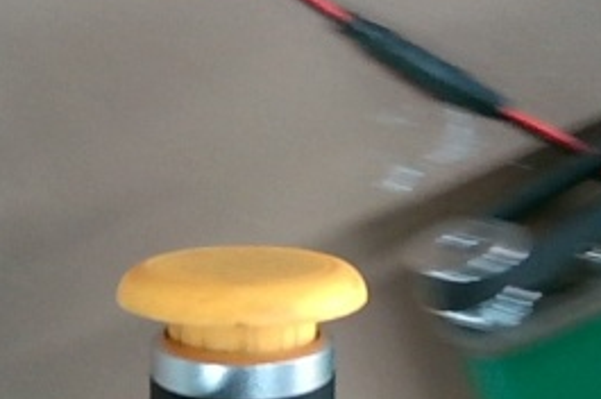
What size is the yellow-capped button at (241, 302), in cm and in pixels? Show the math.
Actual size ≈ 3.9 cm
Opposite edges: (119, 302), (364, 302)
Apparent size = 364 - 119 = 245 px
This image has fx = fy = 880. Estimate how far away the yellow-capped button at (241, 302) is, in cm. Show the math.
Depth = focal length * actual size / apparent size = 880 * 3.9 / 245 = 14.0 cm
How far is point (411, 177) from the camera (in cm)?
28.6
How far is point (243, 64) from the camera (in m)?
0.266
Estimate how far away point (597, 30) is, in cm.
28.0
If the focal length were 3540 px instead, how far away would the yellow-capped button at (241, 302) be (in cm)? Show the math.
Depth = focal length * actual size / apparent size = 3540 * 3.9 / 245 = 56.4 cm
